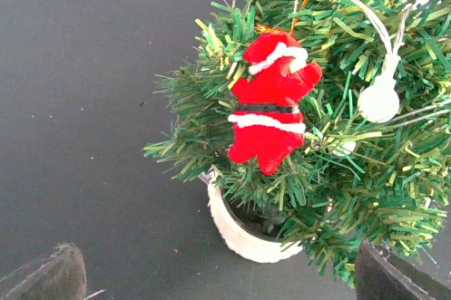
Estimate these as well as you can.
A cursor meant for the white ball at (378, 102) was placed on the red Santa ornament by mistake. Which direction, as seen in this photo, corrects it: left or right? right
If this photo were mirrored by mistake, on which side of the white ball would the red Santa ornament appear, right or left? right
